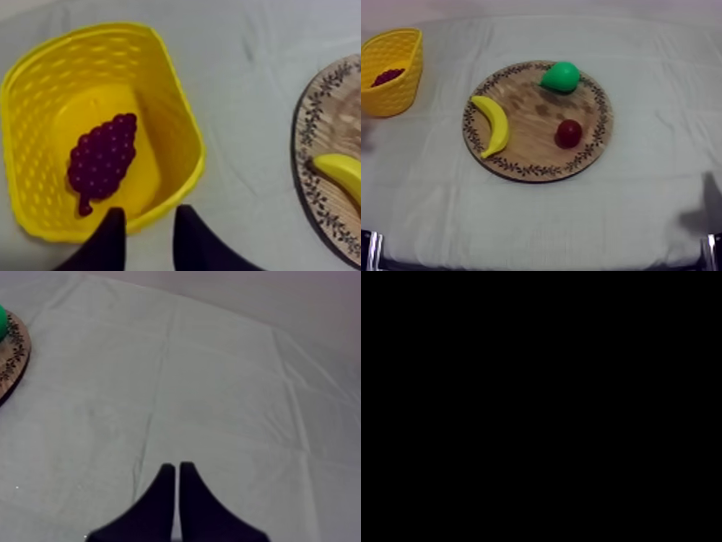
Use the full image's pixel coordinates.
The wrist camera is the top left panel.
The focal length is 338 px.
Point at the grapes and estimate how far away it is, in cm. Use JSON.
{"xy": [103, 156], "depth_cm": 38.5}
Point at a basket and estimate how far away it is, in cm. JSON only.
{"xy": [27, 86], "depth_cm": 39.7}
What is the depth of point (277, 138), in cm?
41.2
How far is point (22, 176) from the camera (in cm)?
35.2
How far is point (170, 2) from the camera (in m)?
0.515
